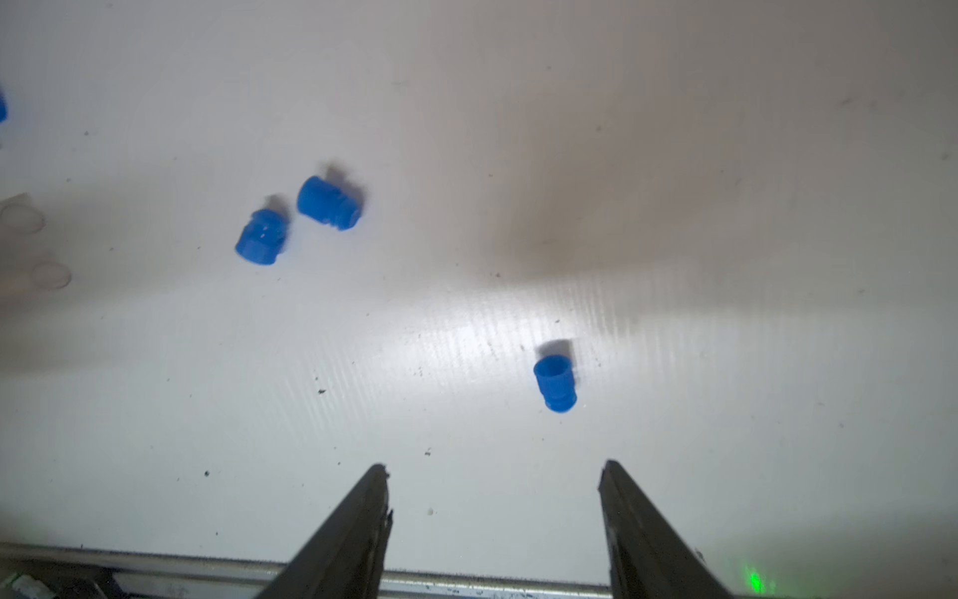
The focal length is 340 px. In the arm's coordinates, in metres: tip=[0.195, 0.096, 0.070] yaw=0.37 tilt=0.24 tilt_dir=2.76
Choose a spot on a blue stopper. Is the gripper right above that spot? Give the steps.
Blue stopper: at (554, 369)
Spot straight below the gripper: (514, 366)
Error right in the image ≈ 0.019 m
Error up in the image ≈ 0.004 m
Image right, in the arm's axes = (cos(yaw), sin(yaw)) = (cos(0.37), sin(0.37)) = (0.932, 0.362)
Image up, in the arm's axes = (-sin(yaw), cos(yaw)) = (-0.362, 0.932)
Move = error right · image right + error up · image up = 0.019 · (0.932, 0.362) + 0.004 · (-0.362, 0.932) = (0.016, 0.011) m
New position = tip + move = (0.195, 0.096) + (0.016, 0.011) = (0.211, 0.107) m
Length of the move = √(0.016² + 0.011²) = 0.019 m
Lined up (within 0.02 m)? 0.019 < 0.02, so yes
